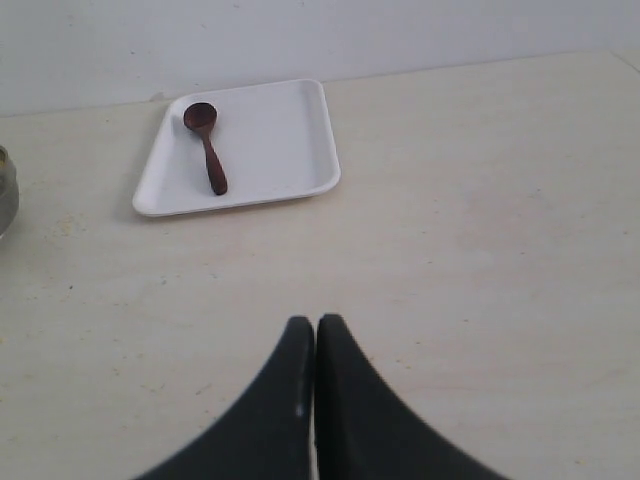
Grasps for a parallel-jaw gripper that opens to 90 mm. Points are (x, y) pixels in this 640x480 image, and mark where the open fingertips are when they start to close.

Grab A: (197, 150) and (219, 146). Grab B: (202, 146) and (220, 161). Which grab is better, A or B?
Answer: A

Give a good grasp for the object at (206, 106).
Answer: [[194, 151], [222, 145]]

